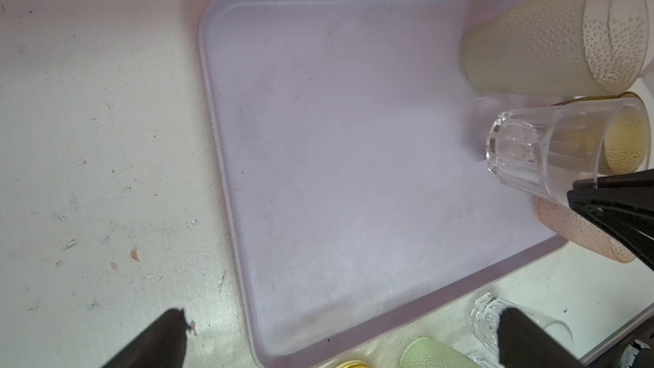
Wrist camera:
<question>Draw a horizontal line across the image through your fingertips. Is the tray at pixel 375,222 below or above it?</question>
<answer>Above</answer>
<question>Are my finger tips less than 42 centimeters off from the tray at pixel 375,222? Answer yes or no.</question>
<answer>Yes</answer>
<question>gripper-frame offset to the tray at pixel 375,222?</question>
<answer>Right 3.1 centimeters; down 9.3 centimeters; forward 16.0 centimeters</answer>
